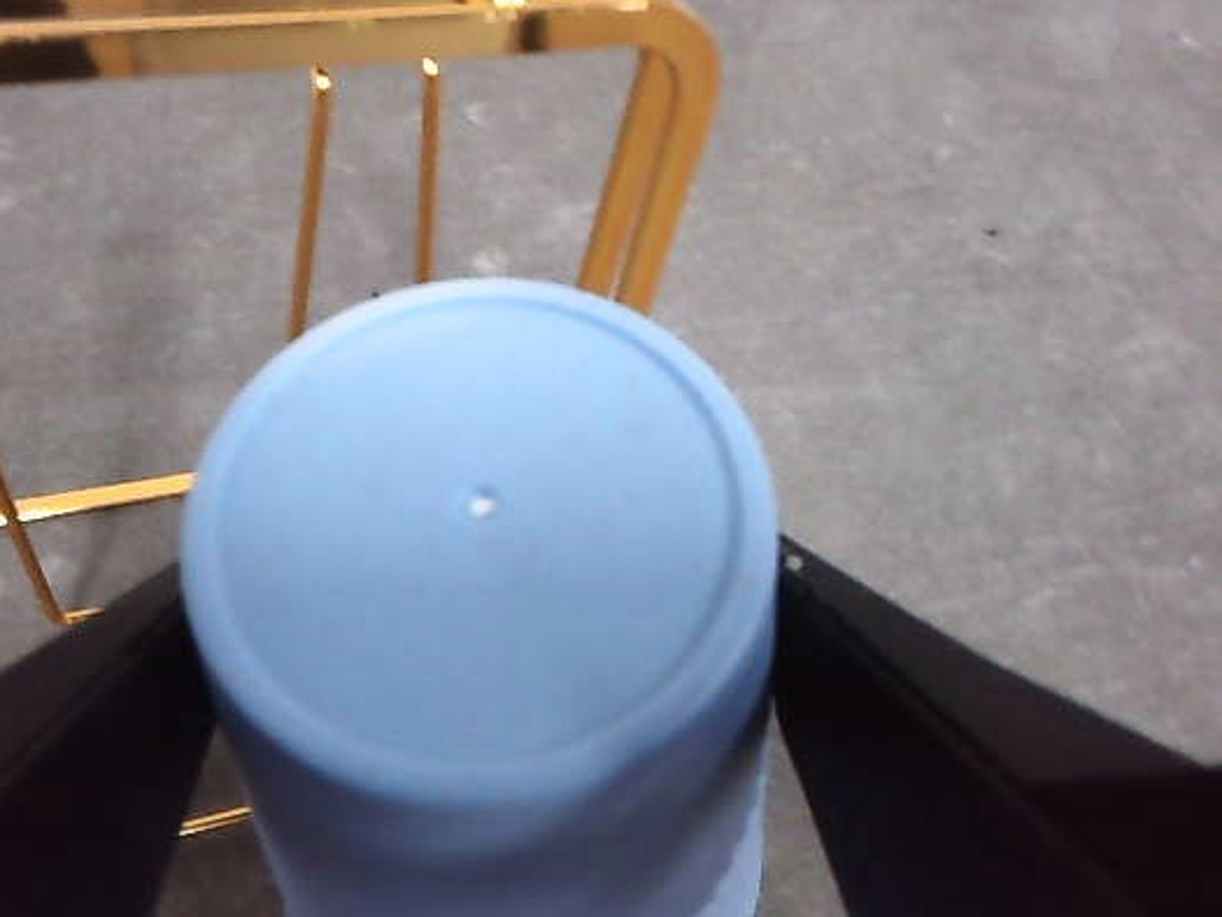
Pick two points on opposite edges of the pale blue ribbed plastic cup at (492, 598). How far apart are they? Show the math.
Real size ~ 5.2 cm
Endpoints: (185, 598), (771, 598)
Size in the image = 771 - 185 = 586 px
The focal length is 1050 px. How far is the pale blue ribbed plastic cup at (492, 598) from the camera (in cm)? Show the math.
Depth = focal length * real size / size in the image = 1050 * 5.2 / 586 = 9.3 cm
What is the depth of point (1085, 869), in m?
0.07
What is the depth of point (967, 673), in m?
0.09
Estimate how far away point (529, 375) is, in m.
0.11
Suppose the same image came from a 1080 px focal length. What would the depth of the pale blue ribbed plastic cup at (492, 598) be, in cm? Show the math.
Depth = focal length * real size / size in the image = 1080 * 5.2 / 586 = 9.6 cm
